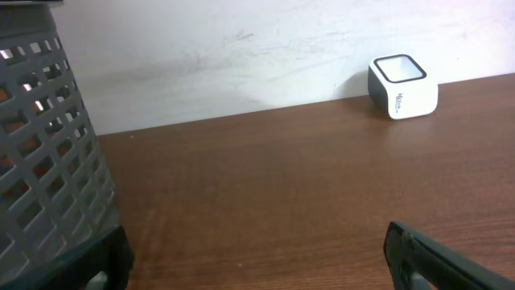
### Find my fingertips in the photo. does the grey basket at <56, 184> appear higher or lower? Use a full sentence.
In the photo, the grey basket at <56, 184> appears higher than the fingertips.

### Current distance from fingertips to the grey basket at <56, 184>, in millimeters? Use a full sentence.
The Euclidean distance from the gripper fingertips to the grey basket at <56, 184> is 254 mm.

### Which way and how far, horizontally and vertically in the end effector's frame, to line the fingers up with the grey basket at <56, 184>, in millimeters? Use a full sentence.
To line the gripper up with the grey basket at <56, 184> in its own frame, it should move 198 mm left and 74 mm down.

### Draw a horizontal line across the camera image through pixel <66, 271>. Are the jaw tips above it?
Yes.

